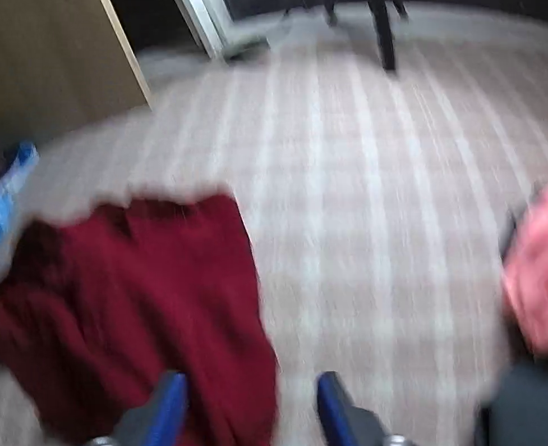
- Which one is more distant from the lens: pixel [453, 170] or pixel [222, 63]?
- pixel [222, 63]
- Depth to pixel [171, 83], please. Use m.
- 0.455 m
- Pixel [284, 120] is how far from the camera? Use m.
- 0.335 m
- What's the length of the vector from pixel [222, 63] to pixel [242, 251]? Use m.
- 0.322 m
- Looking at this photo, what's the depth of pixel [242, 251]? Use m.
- 0.247 m
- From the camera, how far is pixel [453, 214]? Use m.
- 0.230 m
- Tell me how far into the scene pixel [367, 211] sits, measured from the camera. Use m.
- 0.249 m
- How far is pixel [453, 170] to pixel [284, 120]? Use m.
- 0.165 m
